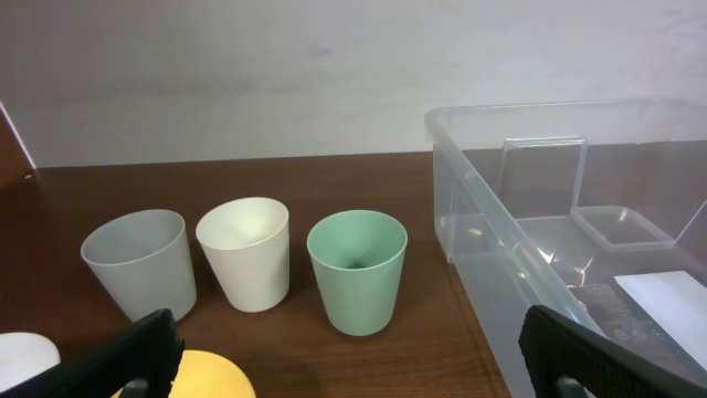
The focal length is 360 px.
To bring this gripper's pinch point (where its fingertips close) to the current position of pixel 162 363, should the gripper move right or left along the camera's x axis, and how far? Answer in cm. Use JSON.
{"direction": "left", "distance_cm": 4.6}

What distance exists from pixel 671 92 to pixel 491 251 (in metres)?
0.60

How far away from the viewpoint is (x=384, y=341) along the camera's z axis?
29.5cm

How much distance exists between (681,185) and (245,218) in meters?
0.44

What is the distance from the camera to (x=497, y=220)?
20.8 centimetres

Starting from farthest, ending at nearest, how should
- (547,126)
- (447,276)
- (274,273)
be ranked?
(547,126)
(447,276)
(274,273)

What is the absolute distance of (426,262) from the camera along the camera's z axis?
0.38 m

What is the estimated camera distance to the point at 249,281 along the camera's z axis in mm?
295

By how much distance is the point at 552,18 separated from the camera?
538 mm

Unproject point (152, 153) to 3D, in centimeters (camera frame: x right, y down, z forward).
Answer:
(-35.4, -8.3, 62.6)

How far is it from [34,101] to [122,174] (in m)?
0.18

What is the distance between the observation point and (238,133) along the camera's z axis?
612 mm

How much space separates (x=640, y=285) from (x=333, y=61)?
482mm

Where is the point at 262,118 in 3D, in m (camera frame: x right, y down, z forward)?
(-0.155, -0.136, 0.601)

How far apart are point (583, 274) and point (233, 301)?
331 millimetres

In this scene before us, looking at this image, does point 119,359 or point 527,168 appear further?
point 527,168

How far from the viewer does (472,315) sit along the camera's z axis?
31.4 cm

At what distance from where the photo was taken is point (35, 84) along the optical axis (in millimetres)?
570

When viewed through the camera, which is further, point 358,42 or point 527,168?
point 358,42

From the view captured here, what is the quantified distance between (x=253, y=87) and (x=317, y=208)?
24.4 cm

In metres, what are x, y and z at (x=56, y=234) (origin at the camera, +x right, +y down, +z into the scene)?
(-0.378, 0.044, 0.449)

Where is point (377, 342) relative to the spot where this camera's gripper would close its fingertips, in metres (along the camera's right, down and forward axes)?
(0.019, 0.083, 0.200)

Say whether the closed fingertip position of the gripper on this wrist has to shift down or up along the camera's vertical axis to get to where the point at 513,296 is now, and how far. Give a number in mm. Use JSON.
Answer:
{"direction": "down", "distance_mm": 23}

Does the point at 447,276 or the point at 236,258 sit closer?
the point at 236,258

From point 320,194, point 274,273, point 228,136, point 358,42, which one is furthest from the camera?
point 228,136

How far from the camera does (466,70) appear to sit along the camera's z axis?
1.879ft

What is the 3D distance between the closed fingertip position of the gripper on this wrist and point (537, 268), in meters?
0.11
